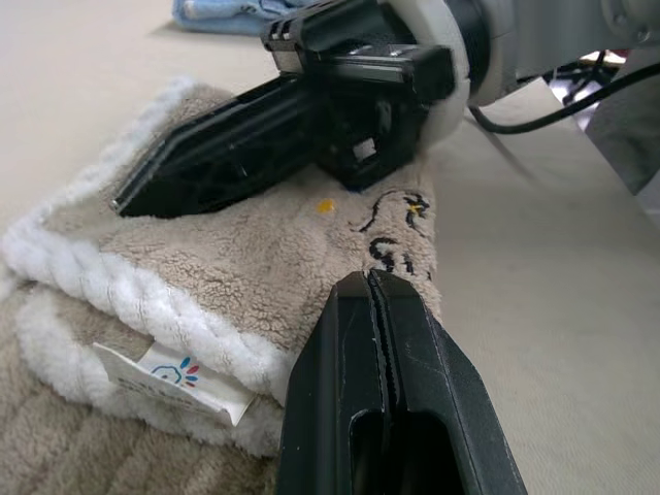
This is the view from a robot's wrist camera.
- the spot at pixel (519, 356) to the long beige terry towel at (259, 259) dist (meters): 0.07
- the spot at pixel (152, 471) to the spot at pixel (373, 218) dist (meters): 0.08
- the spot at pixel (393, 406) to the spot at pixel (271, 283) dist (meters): 0.05
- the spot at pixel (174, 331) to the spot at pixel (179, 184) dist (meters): 0.05
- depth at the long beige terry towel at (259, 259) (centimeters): 10
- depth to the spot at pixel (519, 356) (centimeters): 11
